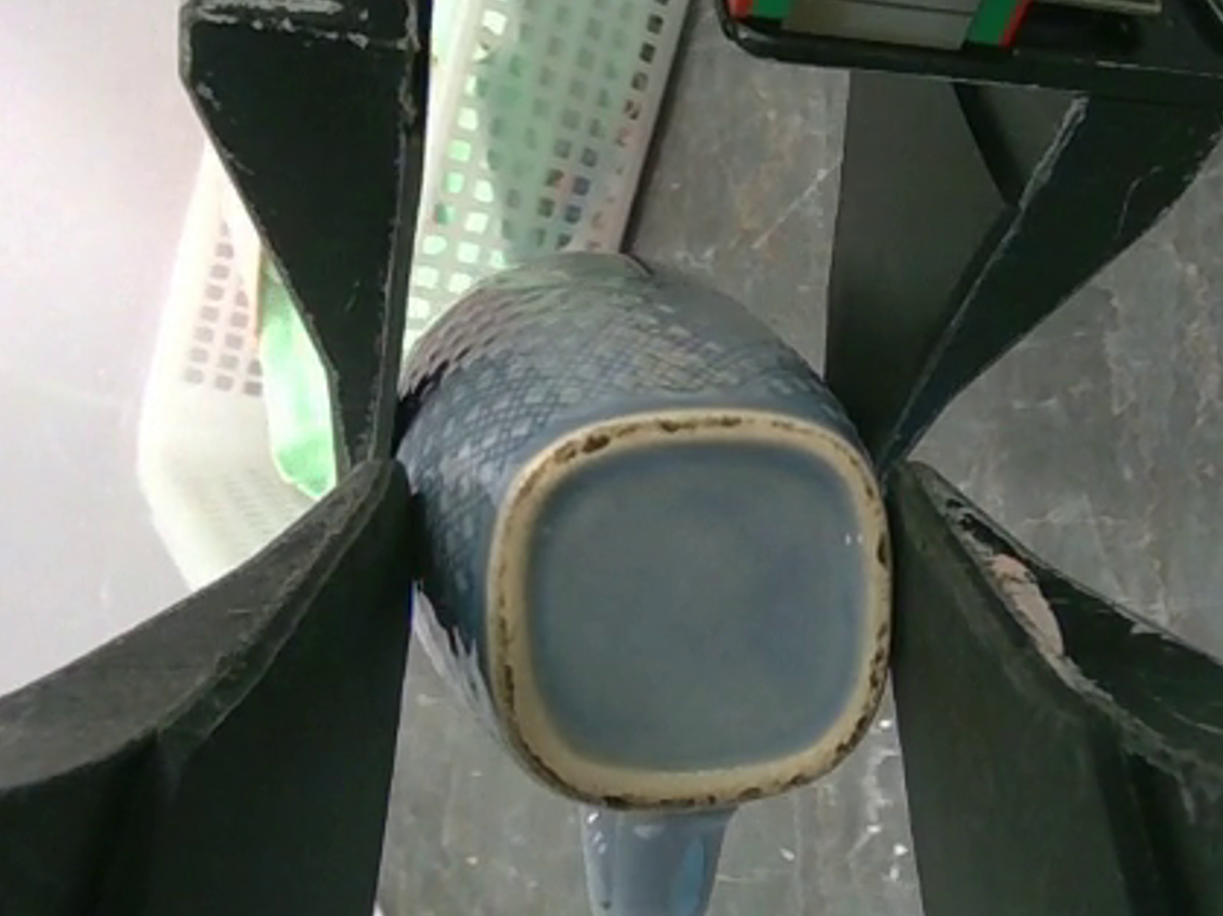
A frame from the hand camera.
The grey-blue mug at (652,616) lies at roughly 13.0 centimeters from the camera.
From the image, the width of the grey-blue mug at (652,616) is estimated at 4.9 centimeters.
